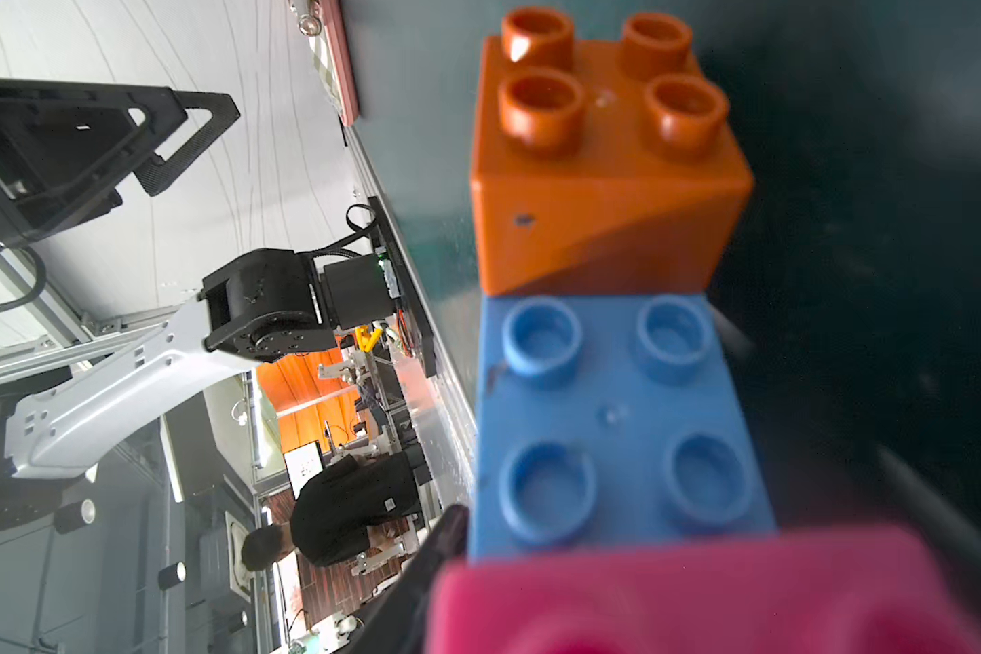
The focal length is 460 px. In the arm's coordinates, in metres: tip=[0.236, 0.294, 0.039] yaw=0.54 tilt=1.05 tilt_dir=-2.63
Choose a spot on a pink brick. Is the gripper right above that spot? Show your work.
Pink brick: at (709, 608)
Spot straight below the gripper: (676, 473)
Offset right in the image ≈ 0.041 m
Offset up in the image ≈ 0.044 m, after correcting for the viewing angle (in raw pixels, the point is below the landing spot)
Image right, in the arm's axes = (cos(yaw), sin(yaw)) = (cos(0.54), sin(0.54)) = (0.858, 0.514)
Image up, in the arm's axes = (-sin(yaw), cos(yaw)) = (-0.514, 0.858)
Move = offset right · image right + offset up · image up = 0.041 · (0.858, 0.514) + 0.044 · (-0.514, 0.858) = (0.013, 0.059) m
New position = tip + move = (0.236, 0.294) + (0.013, 0.059) = (0.249, 0.353) m
Distance to move = √(0.013² + 0.059²) = 0.060 m
Lined up (within 0.02 m)? 0.060 ≥ 0.02, so no
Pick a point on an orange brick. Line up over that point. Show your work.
Orange brick: at (602, 157)
Spot straight below the gripper: (676, 473)
Offset right in the image ≈ 0.008 m, after correcting for the viewing angle (in raw pixels, the point is left of the landing spot)
Offset up in the image ≈ 0.074 m
Image right, in the arm's axes = (cos(yaw), sin(yaw)) = (cos(0.54), sin(0.54)) = (0.858, 0.514)
Image up, in the arm's axes = (-sin(yaw), cos(yaw)) = (-0.514, 0.858)
Move = offset right · image right + offset up · image up = 0.008 · (0.858, 0.514) + 0.074 · (-0.514, 0.858) = (-0.031, 0.068) m
New position = tip + move = (0.236, 0.294) + (-0.031, 0.068) = (0.205, 0.362) m
Distance to move = √((-0.031)² + 0.068²) = 0.075 m
Lined up to begin with (within 0.02 m)? 0.075 ≥ 0.02, so no
